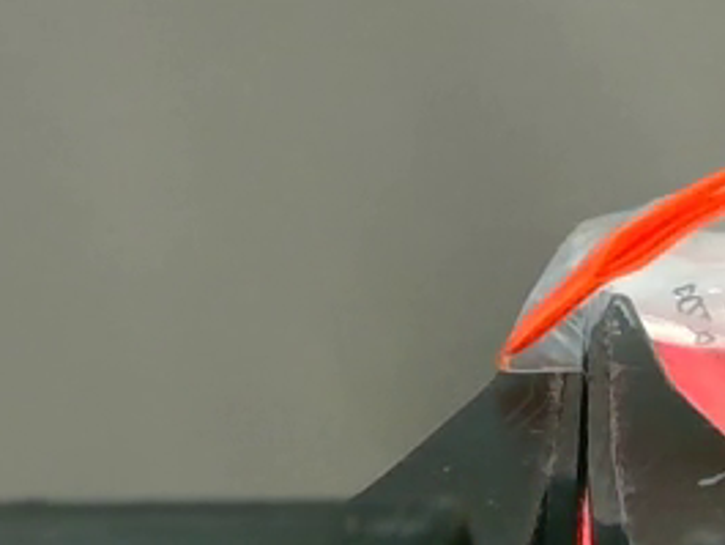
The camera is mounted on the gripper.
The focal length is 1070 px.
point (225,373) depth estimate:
40 centimetres
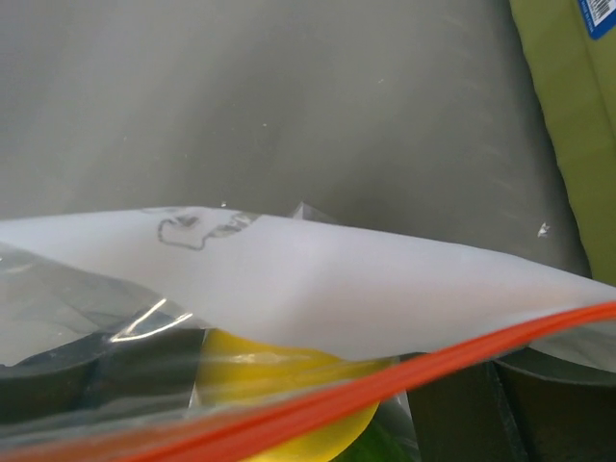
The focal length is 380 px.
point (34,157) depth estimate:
20 centimetres
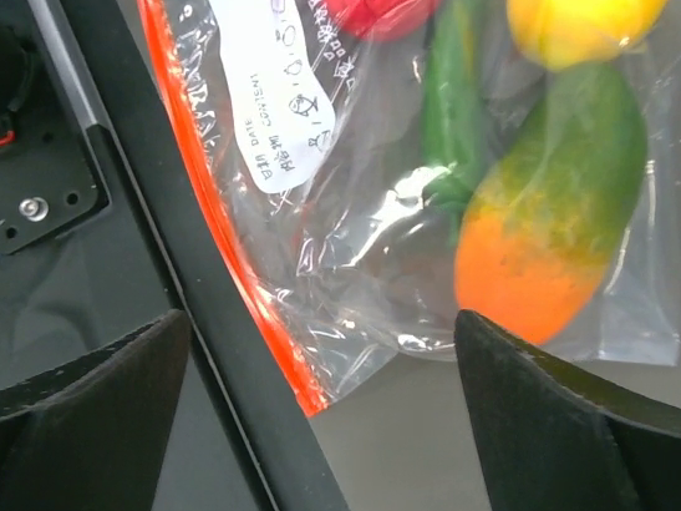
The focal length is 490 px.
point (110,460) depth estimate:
9 centimetres
